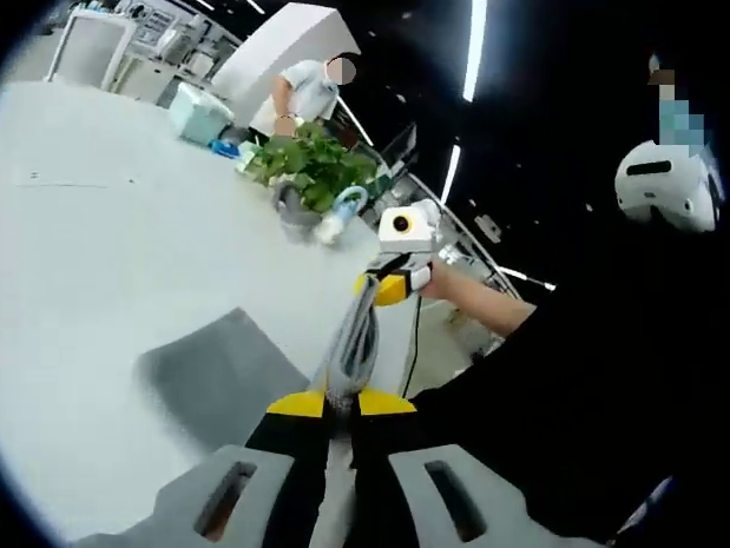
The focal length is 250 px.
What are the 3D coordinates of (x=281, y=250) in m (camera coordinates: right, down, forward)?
(-0.184, -0.052, 0.527)

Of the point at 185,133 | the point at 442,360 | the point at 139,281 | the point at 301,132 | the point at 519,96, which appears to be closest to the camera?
the point at 139,281

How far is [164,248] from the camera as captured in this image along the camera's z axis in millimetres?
256

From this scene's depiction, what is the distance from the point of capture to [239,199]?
21.27 inches

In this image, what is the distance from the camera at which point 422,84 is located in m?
2.72

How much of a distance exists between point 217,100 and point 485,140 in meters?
3.44

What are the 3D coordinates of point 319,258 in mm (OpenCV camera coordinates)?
(-123, -41, 663)

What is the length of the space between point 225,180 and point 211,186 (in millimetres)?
93

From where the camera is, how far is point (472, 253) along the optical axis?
5851mm

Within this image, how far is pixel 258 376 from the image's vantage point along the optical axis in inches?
9.76

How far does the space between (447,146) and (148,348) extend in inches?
182.89

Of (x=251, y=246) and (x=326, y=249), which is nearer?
(x=251, y=246)

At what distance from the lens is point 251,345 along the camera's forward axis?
0.27 m

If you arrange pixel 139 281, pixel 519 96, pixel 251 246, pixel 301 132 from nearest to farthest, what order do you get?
1. pixel 139 281
2. pixel 251 246
3. pixel 301 132
4. pixel 519 96

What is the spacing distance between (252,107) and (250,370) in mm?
3376

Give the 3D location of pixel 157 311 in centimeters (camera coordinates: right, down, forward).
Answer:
(-21.8, 4.0, 19.5)

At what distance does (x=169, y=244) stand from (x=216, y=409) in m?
0.23

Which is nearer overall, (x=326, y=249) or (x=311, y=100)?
(x=326, y=249)

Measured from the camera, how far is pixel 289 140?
667mm

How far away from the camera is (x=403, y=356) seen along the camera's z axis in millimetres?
617

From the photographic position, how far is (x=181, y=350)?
0.19 metres

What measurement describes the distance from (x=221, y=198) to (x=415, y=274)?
454 mm

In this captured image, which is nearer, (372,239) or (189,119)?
(189,119)
